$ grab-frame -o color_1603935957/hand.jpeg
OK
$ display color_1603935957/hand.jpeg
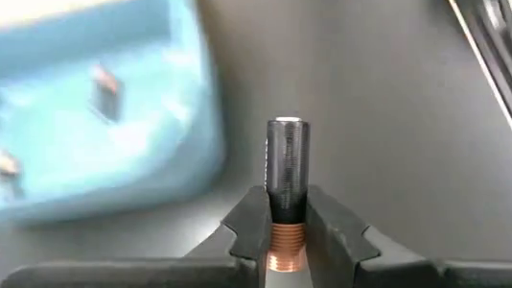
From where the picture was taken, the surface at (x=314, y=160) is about 252 mm away.
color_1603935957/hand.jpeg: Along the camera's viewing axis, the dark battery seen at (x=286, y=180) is 94 mm out.
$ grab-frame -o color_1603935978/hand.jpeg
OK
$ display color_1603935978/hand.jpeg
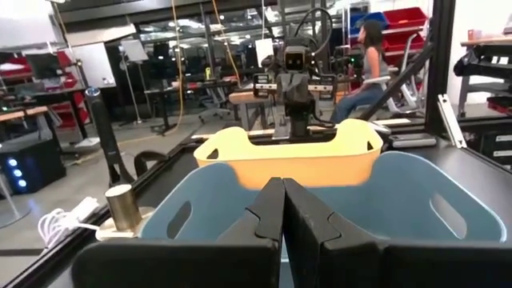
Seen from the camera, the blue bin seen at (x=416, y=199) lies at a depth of 294 mm.
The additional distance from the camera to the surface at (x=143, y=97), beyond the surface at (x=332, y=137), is 3570 mm.
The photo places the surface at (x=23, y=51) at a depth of 3349 mm.
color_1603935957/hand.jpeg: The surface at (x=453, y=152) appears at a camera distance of 241 mm.
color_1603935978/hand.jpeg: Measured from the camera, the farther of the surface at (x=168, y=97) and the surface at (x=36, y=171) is the surface at (x=168, y=97).
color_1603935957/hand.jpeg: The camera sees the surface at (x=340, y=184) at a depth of 245 mm.
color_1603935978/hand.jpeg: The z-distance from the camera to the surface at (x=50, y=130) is 3322 mm.
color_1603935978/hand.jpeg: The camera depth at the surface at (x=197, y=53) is 4265 mm.
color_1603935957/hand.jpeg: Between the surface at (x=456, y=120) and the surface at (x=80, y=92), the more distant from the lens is the surface at (x=80, y=92).
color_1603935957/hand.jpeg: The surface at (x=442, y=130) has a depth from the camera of 247 mm.
